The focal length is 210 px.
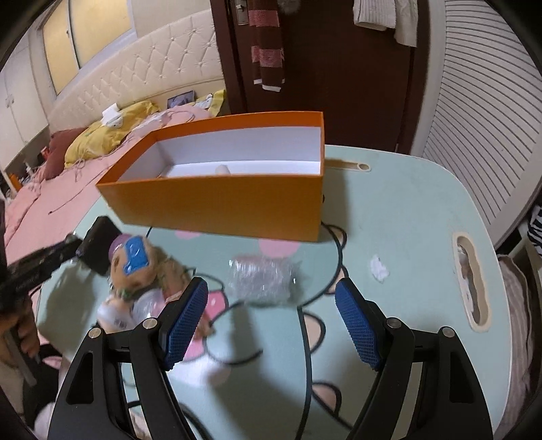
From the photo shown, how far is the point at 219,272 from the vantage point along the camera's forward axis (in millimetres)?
163

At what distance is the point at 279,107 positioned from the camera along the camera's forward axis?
0.74 metres

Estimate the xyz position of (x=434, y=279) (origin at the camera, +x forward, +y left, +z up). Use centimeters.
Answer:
(13.0, -13.7, -4.4)

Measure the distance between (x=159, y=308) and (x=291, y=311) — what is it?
0.10 metres

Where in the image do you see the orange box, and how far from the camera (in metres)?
(220, 203), 0.150 metres

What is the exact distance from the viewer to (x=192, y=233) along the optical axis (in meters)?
0.19

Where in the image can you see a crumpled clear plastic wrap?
(261,279)

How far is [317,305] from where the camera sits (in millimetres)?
136

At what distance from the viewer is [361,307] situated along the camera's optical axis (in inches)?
3.19

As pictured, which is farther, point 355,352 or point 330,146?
point 330,146

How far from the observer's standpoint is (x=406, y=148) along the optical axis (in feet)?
2.33

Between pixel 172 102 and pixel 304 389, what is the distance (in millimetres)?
1044

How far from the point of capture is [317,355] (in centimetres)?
11.4

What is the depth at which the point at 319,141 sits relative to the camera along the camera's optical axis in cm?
21.9

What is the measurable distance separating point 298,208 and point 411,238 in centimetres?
11.3

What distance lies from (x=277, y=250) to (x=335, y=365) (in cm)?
10.0

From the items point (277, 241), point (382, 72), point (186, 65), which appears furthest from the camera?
point (186, 65)

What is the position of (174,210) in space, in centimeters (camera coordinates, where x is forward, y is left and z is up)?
(16.7, 8.2, 1.5)

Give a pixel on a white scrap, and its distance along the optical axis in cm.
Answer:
(379, 267), 14.5 cm

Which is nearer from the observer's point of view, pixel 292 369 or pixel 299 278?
pixel 292 369
